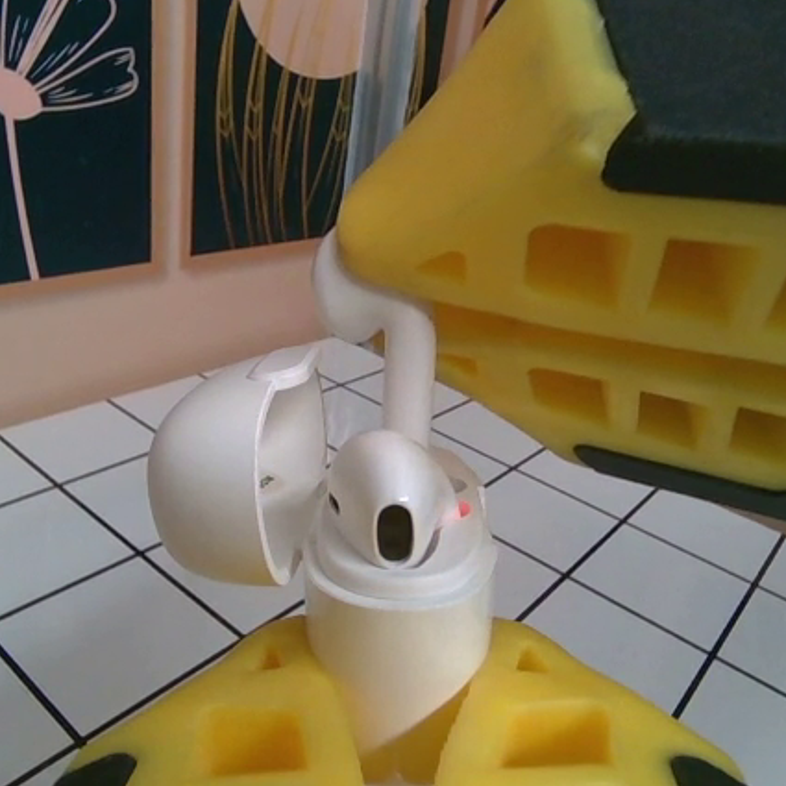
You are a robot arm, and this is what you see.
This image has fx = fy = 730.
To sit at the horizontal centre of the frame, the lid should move right.
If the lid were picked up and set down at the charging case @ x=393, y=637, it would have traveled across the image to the right.
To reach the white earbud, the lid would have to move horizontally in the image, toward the right.
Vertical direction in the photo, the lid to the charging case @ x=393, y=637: down.
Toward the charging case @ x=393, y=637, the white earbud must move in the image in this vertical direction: down.
